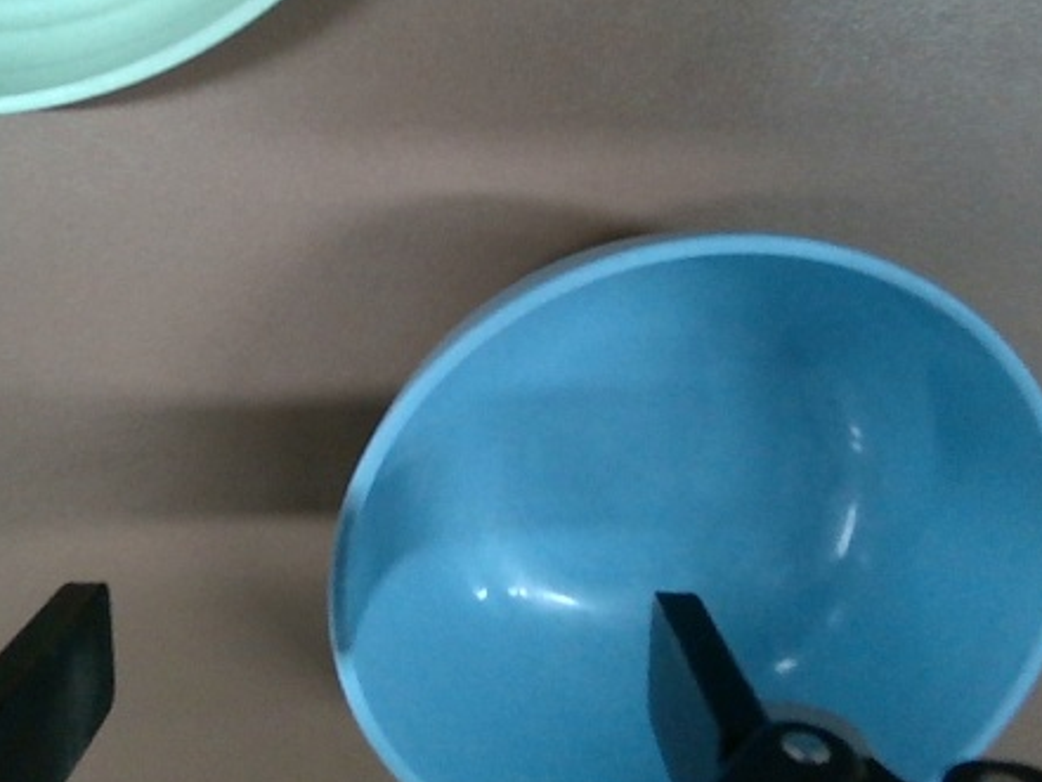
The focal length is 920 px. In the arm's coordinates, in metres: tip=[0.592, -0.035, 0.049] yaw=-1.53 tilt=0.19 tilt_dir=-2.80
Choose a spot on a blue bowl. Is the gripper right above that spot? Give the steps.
Blue bowl: at (771, 426)
Spot straight below the gripper: (382, 606)
Error right in the image ~ 0.089 m
Error up in the image ~ 0.017 m
Image right, in the arm's axes = (cos(yaw), sin(yaw)) = (cos(-1.53), sin(-1.53)) = (0.041, -0.999)
Image up, in the arm's axes = (-sin(yaw), cos(yaw)) = (0.999, 0.041)
Move = error right * image right + error up * image up = 0.089 * (0.041, -0.999) + 0.017 * (0.999, 0.041) = (0.021, -0.088) m
Target = tip + move = (0.592, -0.035) + (0.021, -0.088) = (0.613, -0.123) m
Distance to move = sqrt(0.021**2 + (-0.088)**2) = 0.090 m
Lined up (within 0.02 m)? 0.090 >= 0.02, so no
